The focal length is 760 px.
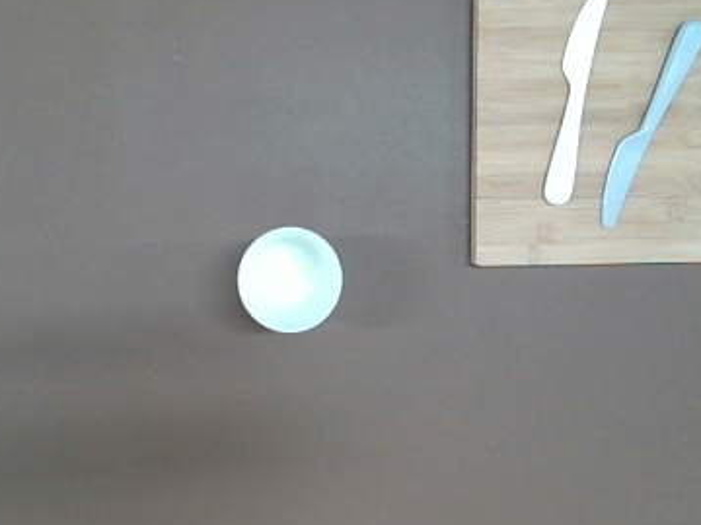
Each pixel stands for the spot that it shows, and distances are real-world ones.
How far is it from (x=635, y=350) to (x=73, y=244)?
0.49 metres

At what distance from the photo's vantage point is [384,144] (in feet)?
2.07

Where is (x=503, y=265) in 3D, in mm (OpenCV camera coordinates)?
(126, 3, 632)

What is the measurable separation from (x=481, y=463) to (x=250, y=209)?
0.30 metres

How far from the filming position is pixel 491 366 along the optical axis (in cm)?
64.9

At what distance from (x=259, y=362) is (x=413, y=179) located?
7.85 inches

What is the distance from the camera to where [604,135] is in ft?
2.09

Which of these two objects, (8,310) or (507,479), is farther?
(507,479)

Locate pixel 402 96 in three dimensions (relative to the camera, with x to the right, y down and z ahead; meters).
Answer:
(0.041, -0.134, 0.629)

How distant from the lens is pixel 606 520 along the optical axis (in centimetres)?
66.7

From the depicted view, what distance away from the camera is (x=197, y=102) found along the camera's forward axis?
61.6cm

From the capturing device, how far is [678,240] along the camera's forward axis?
649mm

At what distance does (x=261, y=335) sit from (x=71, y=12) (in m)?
0.30

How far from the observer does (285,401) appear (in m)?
0.64

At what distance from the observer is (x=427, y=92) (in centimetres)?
63.0

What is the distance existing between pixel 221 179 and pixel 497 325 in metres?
0.26

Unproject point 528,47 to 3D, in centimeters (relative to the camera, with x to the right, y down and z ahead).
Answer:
(14.2, -17.1, 62.6)

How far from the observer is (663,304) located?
657mm

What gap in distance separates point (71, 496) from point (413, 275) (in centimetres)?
35.2
